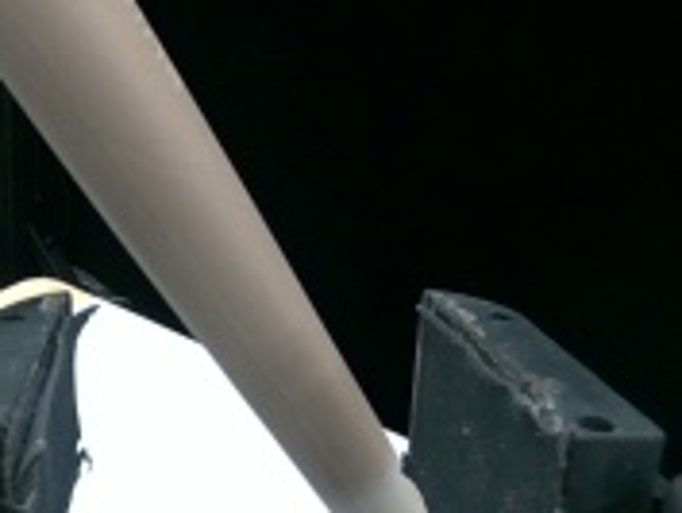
| the spot at pixel (59, 55) depth estimate | 9 cm |
| the spot at pixel (537, 283) camera range | 113 cm |
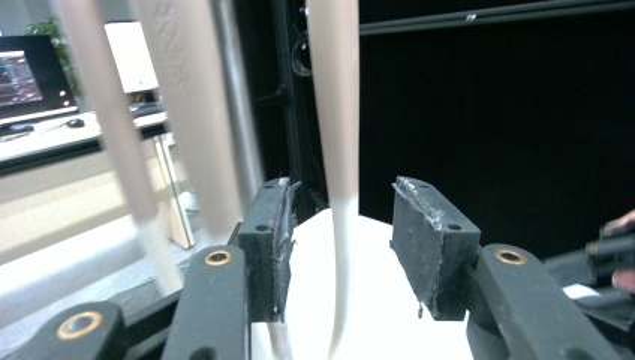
| the spot at pixel (572, 222) depth estimate | 96 cm |
| the spot at pixel (153, 131) camera range | 101 cm |
